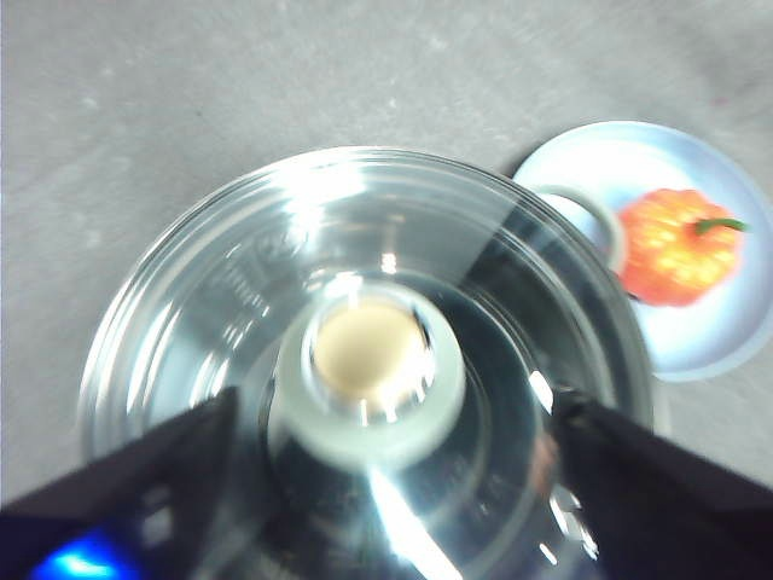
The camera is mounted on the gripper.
Moving the lid toward the knob: is that a move to the left or to the right in this view?
right
camera-relative depth of the knob versus the lid: closer or farther?
closer
Which horizontal direction in the frame should the gripper slide to get away from the pumpkin?
left
In image coordinates, must the pumpkin move up or down to reach the knob?
down
Judging by depth from the camera, is the pumpkin farther or closer than the knob?
farther
